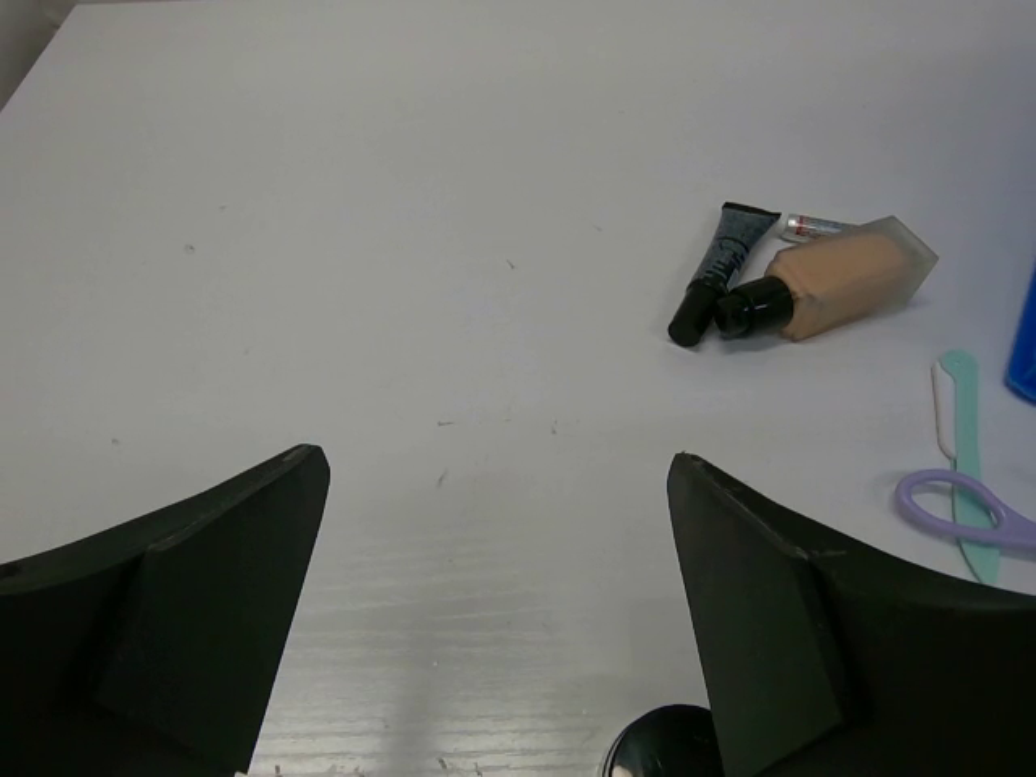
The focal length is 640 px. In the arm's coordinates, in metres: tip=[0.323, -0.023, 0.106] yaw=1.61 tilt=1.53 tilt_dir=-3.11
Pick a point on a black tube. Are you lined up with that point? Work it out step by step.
Black tube: at (722, 272)
Spot straight below the gripper: (502, 600)
Error right in the picture ~ 0.099 m
Error up in the picture ~ 0.143 m
Picture right, in the arm's axes = (cos(yaw), sin(yaw)) = (cos(1.61), sin(1.61)) = (-0.039, 0.999)
Picture up, in the arm's axes = (-sin(yaw), cos(yaw)) = (-0.999, -0.039)
Move = error right * picture right + error up * picture up = 0.099 * (-0.039, 0.999) + 0.143 * (-0.999, -0.039) = (-0.147, 0.093) m
New position = tip + move = (0.323, -0.023) + (-0.147, 0.093) = (0.176, 0.070) m
Distance to move = sqrt((-0.147)**2 + 0.093**2) = 0.174 m
Lined up (within 0.02 m)? 0.174 >= 0.02, so no
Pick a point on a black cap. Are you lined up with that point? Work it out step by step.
Black cap: at (756, 308)
Spot straight below the gripper: (502, 600)
Error right in the picture ~ 0.108 m
Error up in the picture ~ 0.117 m
Picture right, in the arm's axes = (cos(yaw), sin(yaw)) = (cos(1.61), sin(1.61)) = (-0.039, 0.999)
Picture up, in the arm's axes = (-sin(yaw), cos(yaw)) = (-0.999, -0.039)
Move = error right * picture right + error up * picture up = 0.108 * (-0.039, 0.999) + 0.117 * (-0.999, -0.039) = (-0.121, 0.103) m
New position = tip + move = (0.323, -0.023) + (-0.121, 0.103) = (0.202, 0.080) m
Distance to move = sqrt((-0.121)**2 + 0.103**2) = 0.159 m
Lined up (within 0.02 m)? 0.159 >= 0.02, so no
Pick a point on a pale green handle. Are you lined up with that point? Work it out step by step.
Pale green handle: at (965, 486)
Spot straight below the gripper: (502, 600)
Error right in the picture ~ 0.179 m
Error up in the picture ~ 0.042 m
Picture right, in the arm's axes = (cos(yaw), sin(yaw)) = (cos(1.61), sin(1.61)) = (-0.039, 0.999)
Picture up, in the arm's axes = (-sin(yaw), cos(yaw)) = (-0.999, -0.039)
Move = error right * picture right + error up * picture up = 0.179 * (-0.039, 0.999) + 0.042 * (-0.999, -0.039) = (-0.049, 0.177) m
New position = tip + move = (0.323, -0.023) + (-0.049, 0.177) = (0.274, 0.154) m
Distance to move = sqrt((-0.049)**2 + 0.177**2) = 0.184 m
Lined up (within 0.02 m)? 0.184 >= 0.02, so no
